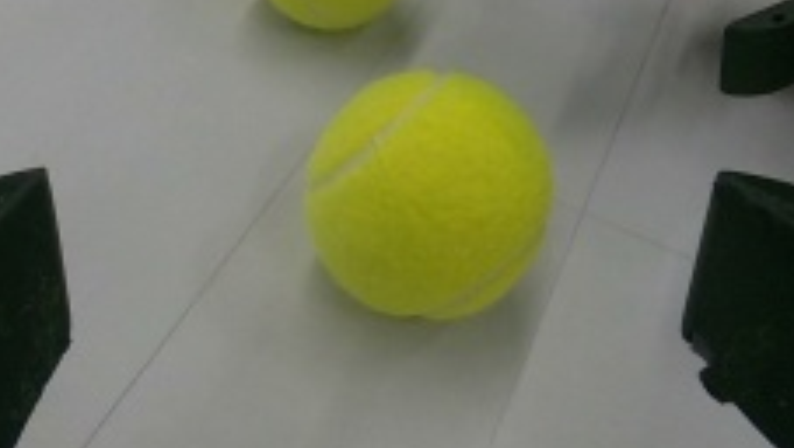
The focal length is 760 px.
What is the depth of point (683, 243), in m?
0.255
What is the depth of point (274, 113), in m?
0.272
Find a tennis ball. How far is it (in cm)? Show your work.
Location: (428, 197)
Endpoints: (310, 183), (550, 205)
Size in the image = √((550 − 310)² + (205 − 183)²) = 241 px
Actual size ≈ 6.1 cm
Distance from the camera = focal length × actual size ÷ size in the image = 760 × 6.1 ÷ 241 = 19.2 cm
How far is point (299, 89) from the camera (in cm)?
28.1
